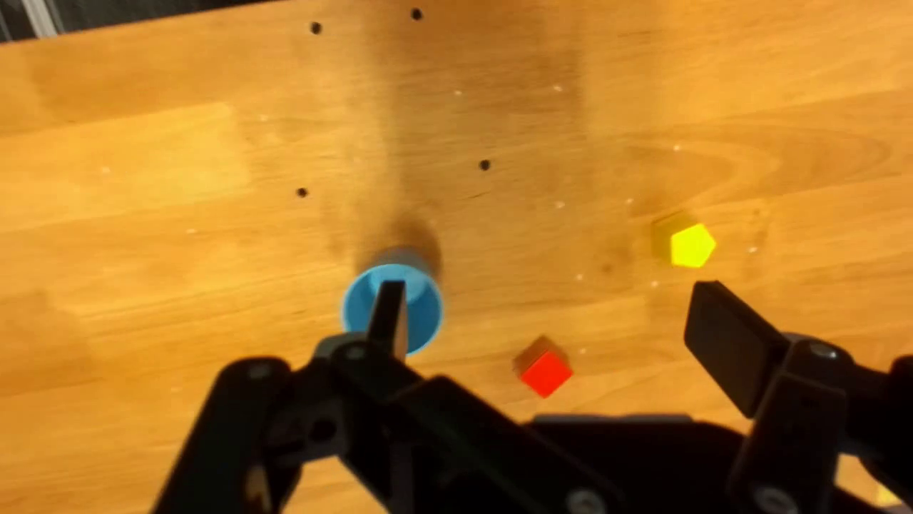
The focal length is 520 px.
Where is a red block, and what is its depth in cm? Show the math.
Pixel: (546, 373)
Edge pixels: (526, 347), (560, 385)
Apparent span = sqrt((560 - 526)^2 + (385 - 347)^2) = 51 px
Physical span: about 5.1 cm
Depth = focal length * physical span / apparent span = 520 * 5.1 / 51 = 52.0 cm
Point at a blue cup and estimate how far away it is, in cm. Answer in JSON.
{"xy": [424, 308], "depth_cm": 47.3}
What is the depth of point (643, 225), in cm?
50.5
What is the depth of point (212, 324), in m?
0.515
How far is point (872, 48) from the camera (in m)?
0.467
